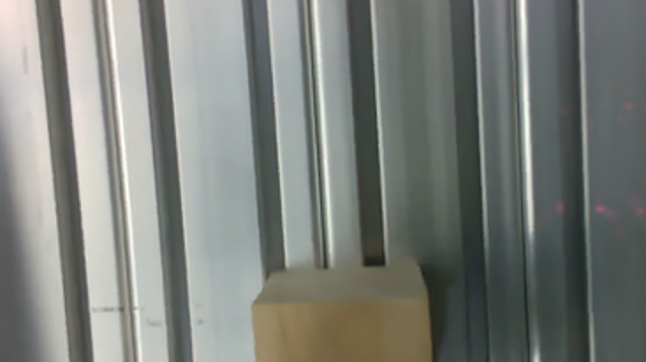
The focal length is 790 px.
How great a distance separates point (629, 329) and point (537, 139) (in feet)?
0.28

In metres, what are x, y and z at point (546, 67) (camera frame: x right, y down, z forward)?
(0.087, -0.044, 0.308)

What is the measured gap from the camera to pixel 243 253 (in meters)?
0.32

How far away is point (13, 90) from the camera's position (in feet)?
1.05

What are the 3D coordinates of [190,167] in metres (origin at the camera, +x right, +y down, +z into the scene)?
(-0.053, -0.005, 0.319)

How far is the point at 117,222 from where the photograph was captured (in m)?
0.32

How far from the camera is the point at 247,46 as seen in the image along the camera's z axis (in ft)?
1.03

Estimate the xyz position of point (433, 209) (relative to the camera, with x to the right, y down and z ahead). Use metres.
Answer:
(0.044, 0.012, 0.315)

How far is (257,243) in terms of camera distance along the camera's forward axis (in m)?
0.32

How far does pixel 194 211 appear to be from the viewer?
320 mm

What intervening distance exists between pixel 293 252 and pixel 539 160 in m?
0.10

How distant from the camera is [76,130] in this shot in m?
0.32

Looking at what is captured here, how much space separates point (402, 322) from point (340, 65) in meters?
0.14

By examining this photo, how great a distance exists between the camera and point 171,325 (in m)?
0.32

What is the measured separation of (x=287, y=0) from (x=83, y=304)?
14.7cm

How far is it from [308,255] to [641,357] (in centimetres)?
14.0

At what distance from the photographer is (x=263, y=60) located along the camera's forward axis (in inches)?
12.37

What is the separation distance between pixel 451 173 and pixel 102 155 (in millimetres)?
139
